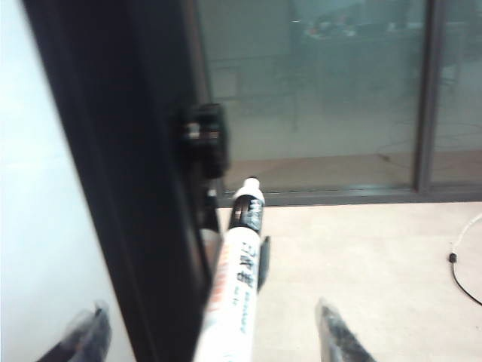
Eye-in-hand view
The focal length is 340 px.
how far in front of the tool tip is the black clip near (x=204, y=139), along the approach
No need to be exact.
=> Close to 2 cm.
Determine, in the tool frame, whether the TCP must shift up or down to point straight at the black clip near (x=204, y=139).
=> Move up.
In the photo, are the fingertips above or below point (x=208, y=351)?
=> The fingertips appear above point (x=208, y=351) in the photo.
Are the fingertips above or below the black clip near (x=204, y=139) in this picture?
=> In the picture, the fingertips are below the black clip near (x=204, y=139).
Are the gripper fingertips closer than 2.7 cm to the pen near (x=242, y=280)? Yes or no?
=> yes
